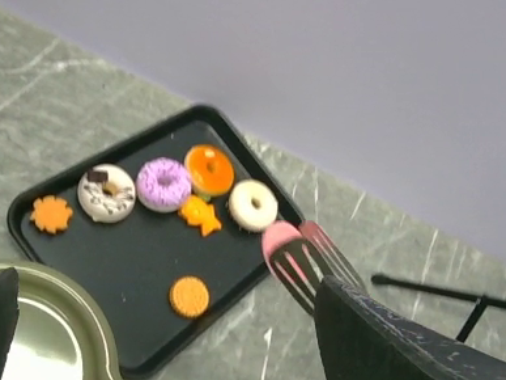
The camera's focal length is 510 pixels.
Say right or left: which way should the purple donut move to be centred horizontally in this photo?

Right

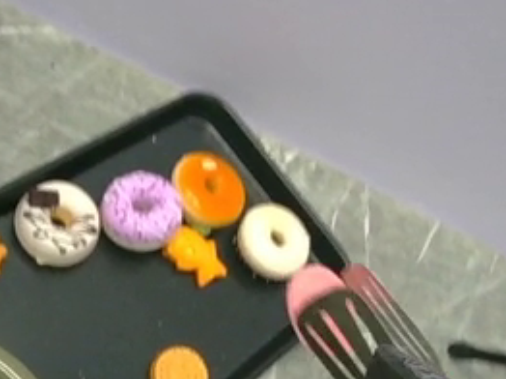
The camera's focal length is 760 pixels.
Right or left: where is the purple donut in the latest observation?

Left

